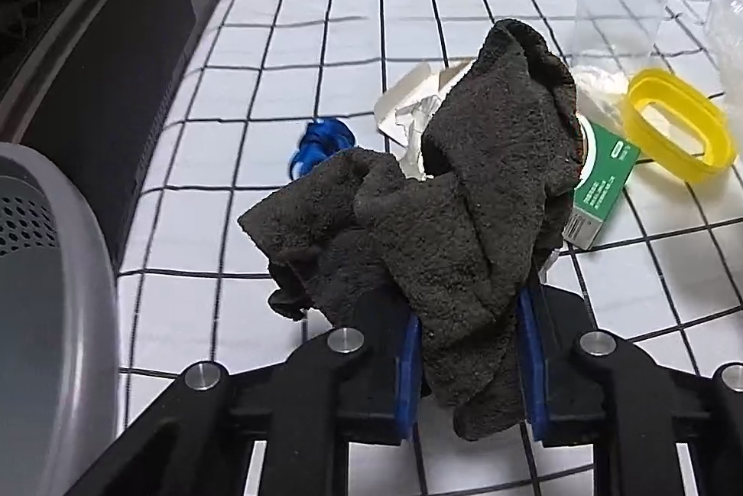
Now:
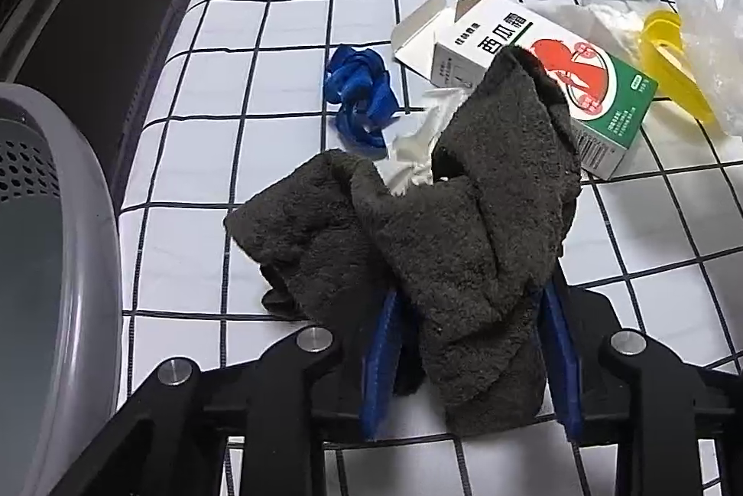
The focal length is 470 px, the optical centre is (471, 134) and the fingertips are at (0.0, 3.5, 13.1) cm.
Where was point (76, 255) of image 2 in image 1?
[76, 314]
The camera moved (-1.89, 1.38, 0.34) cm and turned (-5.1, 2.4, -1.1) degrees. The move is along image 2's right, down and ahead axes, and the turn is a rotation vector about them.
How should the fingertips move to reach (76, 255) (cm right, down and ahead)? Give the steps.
Match in image 1: (76, 314)
Lens distortion: too large to triangulate
Depth by eye ~ 12.2 cm
Right of the camera ~ -14.4 cm
Down from the camera ~ 4.4 cm
From the fingertips = (right, down, depth) - fingertips = (-14.4, 4.4, 12.2) - (0.0, 3.5, 13.1) = (-14.4, 0.9, -0.9) cm
Between the fingers? no
